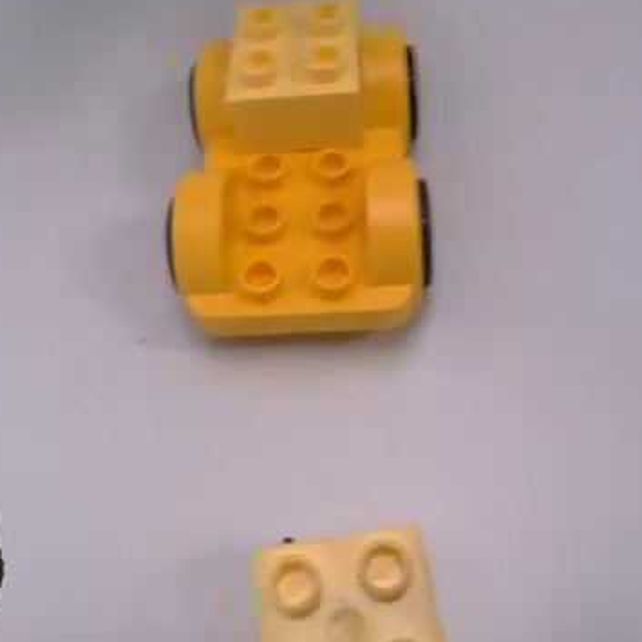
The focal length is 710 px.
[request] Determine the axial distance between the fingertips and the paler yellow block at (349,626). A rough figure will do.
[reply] About 1 cm.
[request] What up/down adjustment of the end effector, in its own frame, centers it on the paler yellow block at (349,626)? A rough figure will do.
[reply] Down 3 cm.
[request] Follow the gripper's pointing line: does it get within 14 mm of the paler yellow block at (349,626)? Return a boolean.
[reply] false
